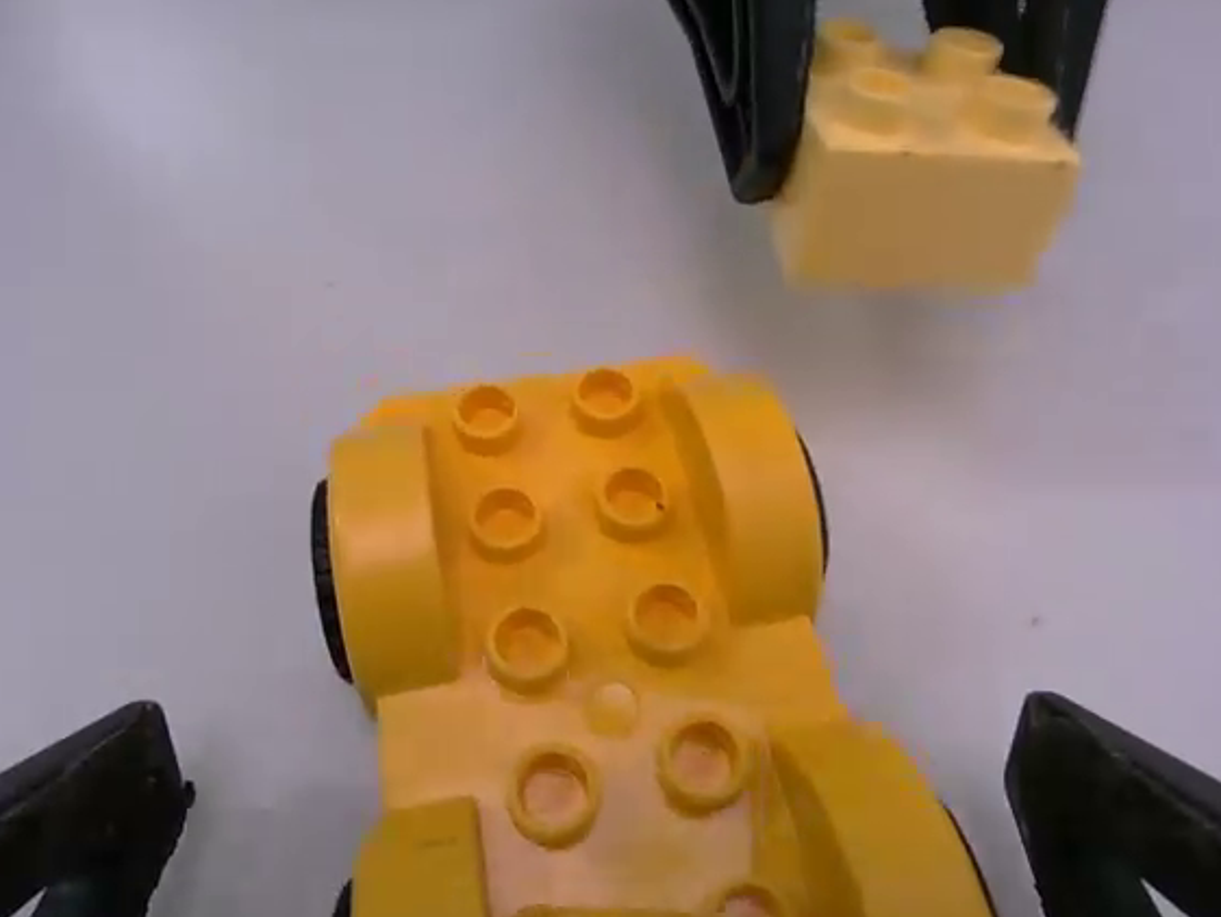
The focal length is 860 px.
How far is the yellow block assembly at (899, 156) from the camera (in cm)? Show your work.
Actual size ≈ 3.2 cm
Opposite edges: (801, 149), (1076, 169)
Size in pixels = √((1076 - 801)² + (169 - 149)²) = 276 px
Depth = focal length × actual size / size in pixels = 860 × 3.2 / 276 = 10.0 cm
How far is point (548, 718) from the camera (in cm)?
9.0
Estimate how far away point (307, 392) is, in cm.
14.5
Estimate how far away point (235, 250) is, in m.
0.164
